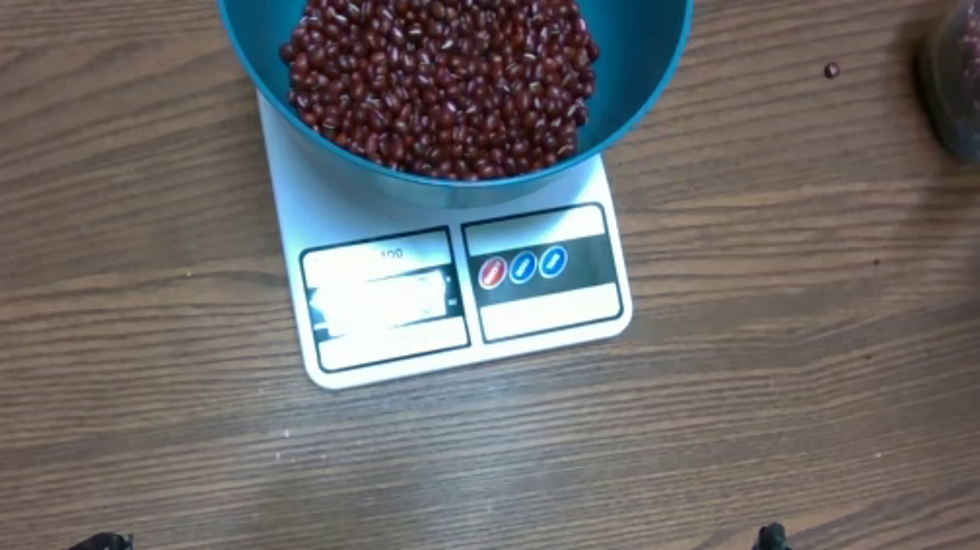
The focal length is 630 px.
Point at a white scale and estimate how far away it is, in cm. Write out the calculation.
Position in the image: (434, 290)
Edges: (284, 245), (610, 188)
Span in the image = √((610 − 284)² + (245 − 188)²) = 331 px
Actual span ≈ 15.2 cm
Distance from the camera = focal length × actual span / span in the image = 630 × 15.2 / 331 = 28.9 cm
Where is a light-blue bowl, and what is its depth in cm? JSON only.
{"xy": [642, 26], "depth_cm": 24.6}
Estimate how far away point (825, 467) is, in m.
0.307
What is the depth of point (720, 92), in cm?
33.6
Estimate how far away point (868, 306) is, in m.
0.323
